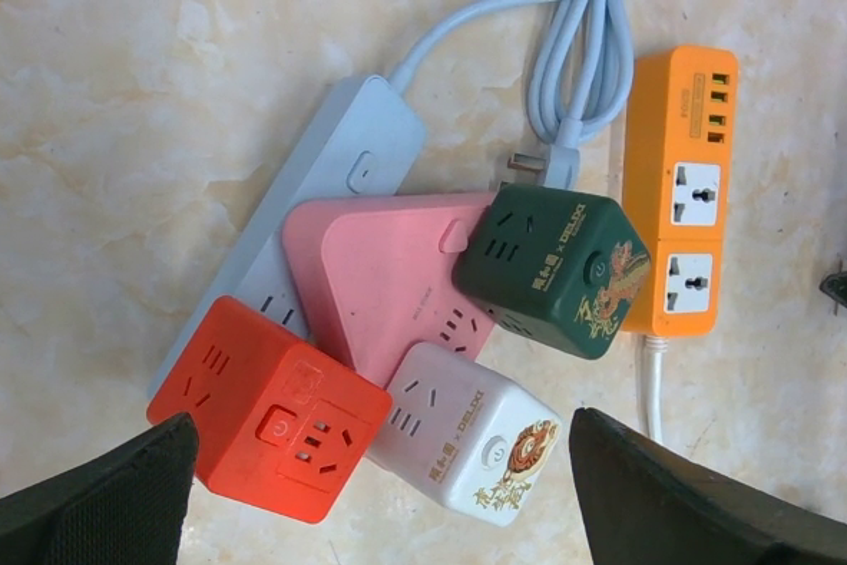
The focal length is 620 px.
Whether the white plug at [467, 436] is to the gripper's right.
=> yes
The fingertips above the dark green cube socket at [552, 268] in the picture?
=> No.
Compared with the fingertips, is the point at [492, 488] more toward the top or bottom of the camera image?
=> The point at [492, 488] is nearer the bottom of the camera image than the fingertips.
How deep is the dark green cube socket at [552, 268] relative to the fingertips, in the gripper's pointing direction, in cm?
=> Approximately 9.9 centimeters.
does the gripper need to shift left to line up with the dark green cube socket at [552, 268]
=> no
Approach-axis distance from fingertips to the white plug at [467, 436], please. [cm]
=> About 4.5 centimeters along the axis.
